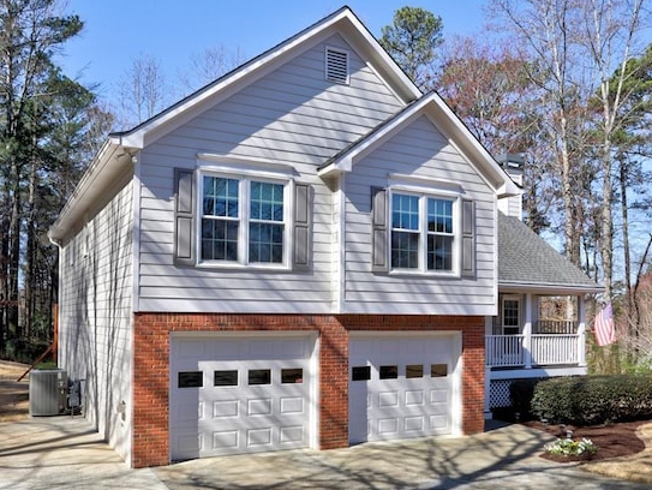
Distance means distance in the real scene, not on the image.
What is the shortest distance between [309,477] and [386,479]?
1.19 m

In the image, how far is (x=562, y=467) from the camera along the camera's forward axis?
34.9 ft

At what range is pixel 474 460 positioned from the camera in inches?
441

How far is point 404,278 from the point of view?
41.3ft

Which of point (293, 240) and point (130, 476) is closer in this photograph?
point (130, 476)

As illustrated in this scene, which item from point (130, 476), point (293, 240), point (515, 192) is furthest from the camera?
point (515, 192)

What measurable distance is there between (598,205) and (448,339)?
80.0 ft

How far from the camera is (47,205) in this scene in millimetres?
35548

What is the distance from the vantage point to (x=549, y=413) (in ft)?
47.9

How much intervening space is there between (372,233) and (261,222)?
221 centimetres

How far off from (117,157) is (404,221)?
18.0ft

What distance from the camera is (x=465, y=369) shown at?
1347 cm

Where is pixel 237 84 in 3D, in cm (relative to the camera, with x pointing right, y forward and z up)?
(-157, 1144, 284)

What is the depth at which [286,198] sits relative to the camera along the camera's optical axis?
463 inches

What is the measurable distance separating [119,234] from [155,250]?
1490 mm

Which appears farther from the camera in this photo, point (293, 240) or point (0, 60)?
point (0, 60)

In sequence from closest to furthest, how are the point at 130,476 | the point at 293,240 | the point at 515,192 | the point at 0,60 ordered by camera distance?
the point at 130,476 < the point at 293,240 < the point at 515,192 < the point at 0,60

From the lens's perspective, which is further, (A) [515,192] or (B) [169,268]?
(A) [515,192]

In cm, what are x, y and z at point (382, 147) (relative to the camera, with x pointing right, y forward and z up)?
(110, 1250, 191)

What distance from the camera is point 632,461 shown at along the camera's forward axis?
10.7 metres

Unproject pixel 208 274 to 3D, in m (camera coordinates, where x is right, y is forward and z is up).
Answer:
(-2.00, 10.90, -0.50)

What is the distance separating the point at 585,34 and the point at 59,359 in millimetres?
24255

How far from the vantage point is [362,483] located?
375 inches
